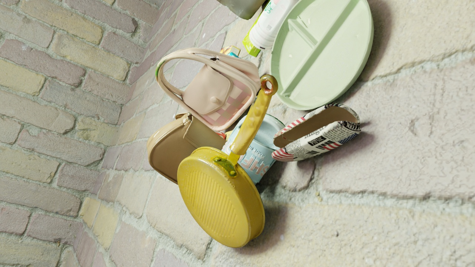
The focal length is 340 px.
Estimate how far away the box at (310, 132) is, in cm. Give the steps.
Edge pixels: (272, 157), (357, 114)
True span ≈ 15.1 cm
Span in the image = sqrt((357 - 272)^2 + (157 - 114)^2) = 95 px
Depth = focal length * true span / span in the image = 340 * 15.1 / 95 = 54.0 cm
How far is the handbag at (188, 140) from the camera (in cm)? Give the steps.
Edge pixels: (153, 168), (206, 125)
True span ≈ 15.5 cm
Span in the image = sqrt((206 - 153)^2 + (168 - 125)^2) = 68 px
Depth = focal length * true span / span in the image = 340 * 15.5 / 68 = 77.5 cm
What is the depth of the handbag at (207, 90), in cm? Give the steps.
Edge pixels: (168, 54), (244, 111)
True span ≈ 22.9 cm
Span in the image = sqrt((244 - 168)^2 + (111 - 54)^2) = 95 px
Depth = focal length * true span / span in the image = 340 * 22.9 / 95 = 82.0 cm
